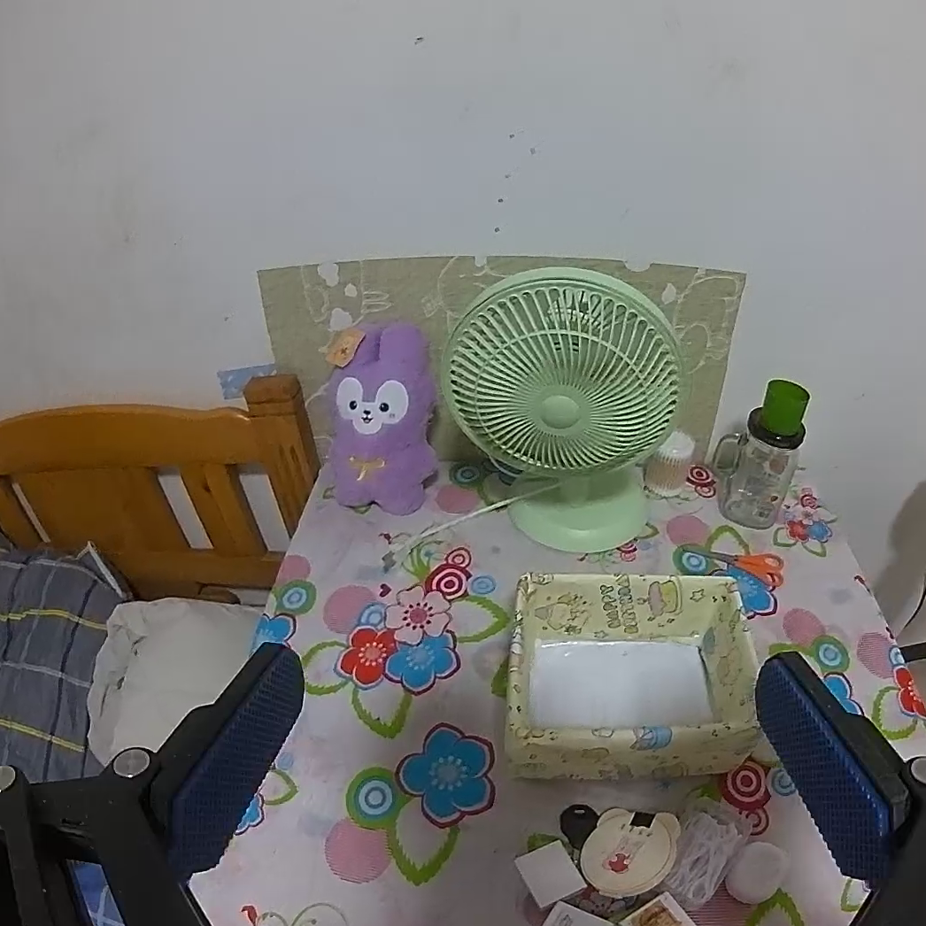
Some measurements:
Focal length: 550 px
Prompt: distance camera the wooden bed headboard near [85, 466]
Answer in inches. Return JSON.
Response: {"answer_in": 27.2}

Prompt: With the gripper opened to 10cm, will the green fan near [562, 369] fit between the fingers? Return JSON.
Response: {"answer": false}

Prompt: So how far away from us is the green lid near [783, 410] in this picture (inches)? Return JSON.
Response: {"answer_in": 22.1}

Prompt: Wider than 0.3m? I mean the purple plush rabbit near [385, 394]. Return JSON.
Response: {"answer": false}

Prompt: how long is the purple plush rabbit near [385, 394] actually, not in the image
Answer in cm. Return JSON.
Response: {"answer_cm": 22.2}

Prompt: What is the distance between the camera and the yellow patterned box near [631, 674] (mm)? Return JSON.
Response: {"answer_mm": 490}

